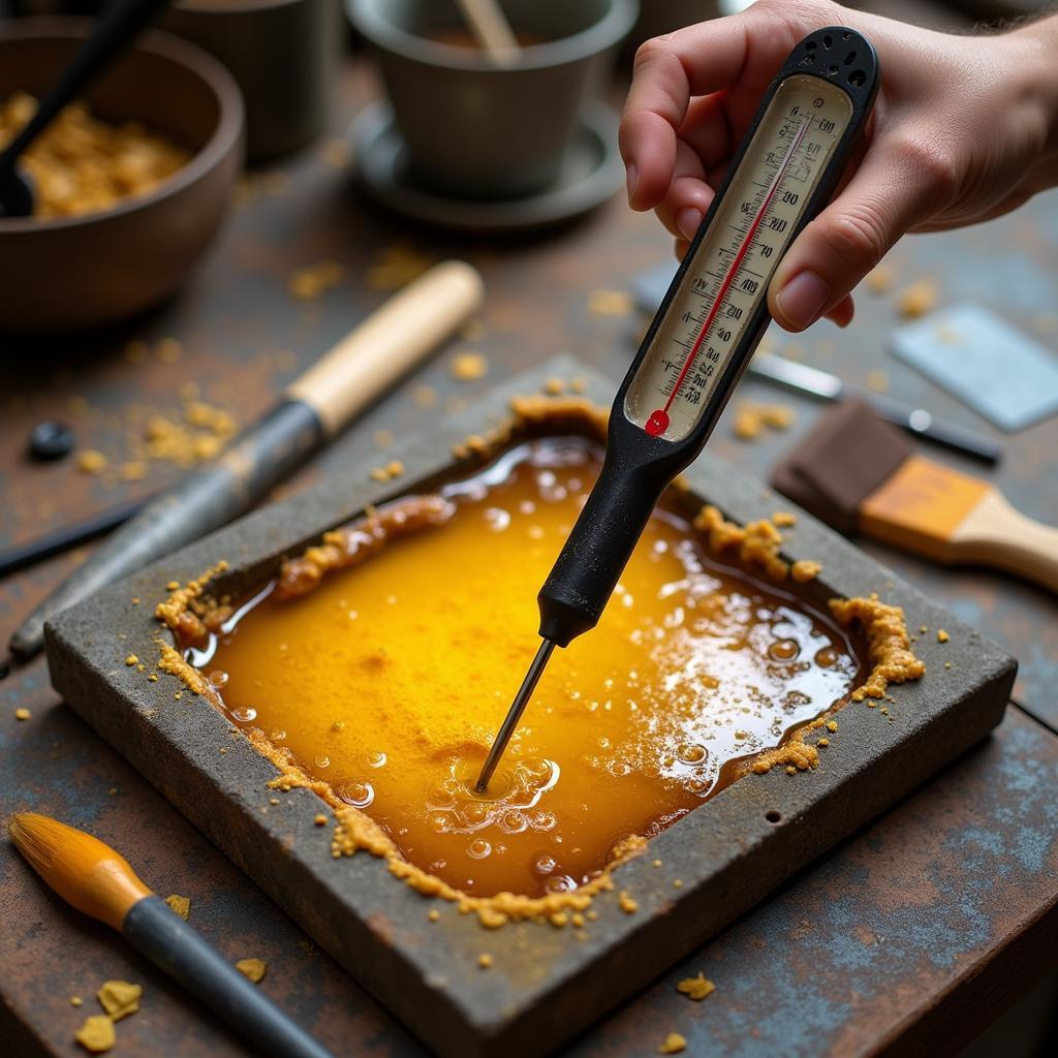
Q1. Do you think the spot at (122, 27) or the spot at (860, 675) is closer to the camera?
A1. the spot at (860, 675)

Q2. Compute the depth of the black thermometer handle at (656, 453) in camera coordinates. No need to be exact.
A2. 39 cm

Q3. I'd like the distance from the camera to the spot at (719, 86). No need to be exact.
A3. 44 cm

